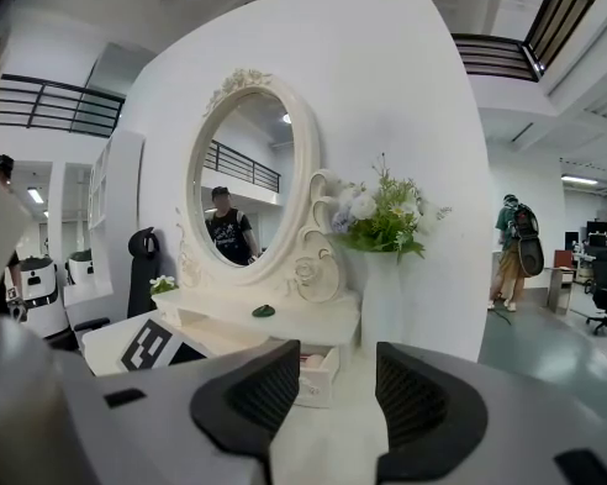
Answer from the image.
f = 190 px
The spot at pixel (206, 330) or the spot at pixel (422, 286), which one's closer? The spot at pixel (422, 286) sits closer.
The spot at pixel (323, 172) or the spot at pixel (188, 307), which one's closer? The spot at pixel (323, 172) sits closer.
The spot at pixel (320, 359) or the spot at pixel (416, 158), which one's closer? The spot at pixel (320, 359) sits closer.
Along the viewing direction, how far away is the spot at pixel (362, 83)? Roughly 398 mm from the viewpoint.
